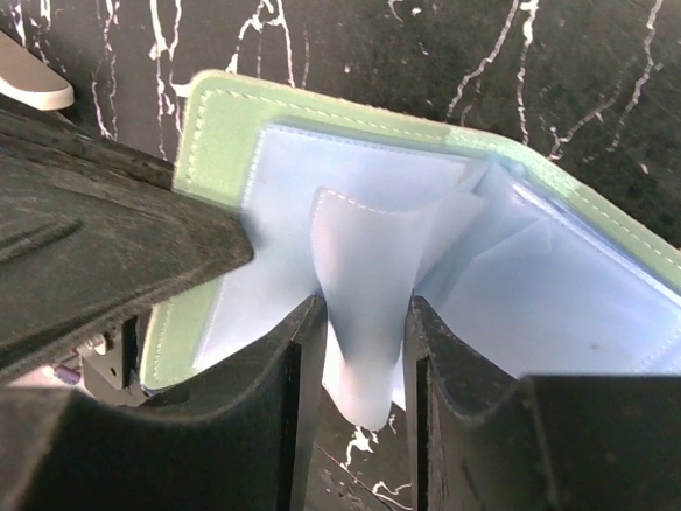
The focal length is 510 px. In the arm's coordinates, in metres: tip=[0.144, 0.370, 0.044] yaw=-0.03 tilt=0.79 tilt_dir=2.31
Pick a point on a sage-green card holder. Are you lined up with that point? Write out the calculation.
Sage-green card holder: at (395, 205)
Spot straight below the gripper: (361, 306)
Offset right in the image ≈ 0.016 m
Offset up in the image ≈ 0.034 m
Image right, in the arm's axes = (cos(yaw), sin(yaw)) = (cos(-0.03), sin(-0.03)) = (1.000, -0.030)
Image up, in the arm's axes = (-sin(yaw), cos(yaw)) = (0.030, 1.000)
Move = offset right × image right + offset up × image up = 0.016 × (1.000, -0.030) + 0.034 × (0.030, 1.000) = (0.017, 0.034) m
New position = tip + move = (0.144, 0.370) + (0.017, 0.034) = (0.161, 0.404) m
Distance to move = √(0.017² + 0.034²) = 0.038 m
Lined up (within 0.02 m)? 0.038 ≥ 0.02, so no
